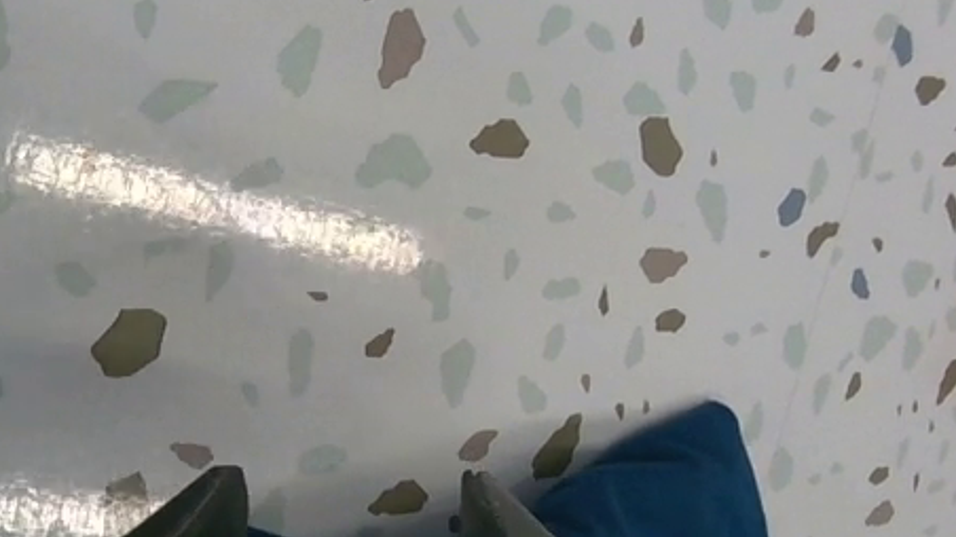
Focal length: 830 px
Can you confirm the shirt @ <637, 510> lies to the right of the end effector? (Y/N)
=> Y
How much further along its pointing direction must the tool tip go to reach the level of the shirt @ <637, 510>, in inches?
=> That'd be 2.1 in.
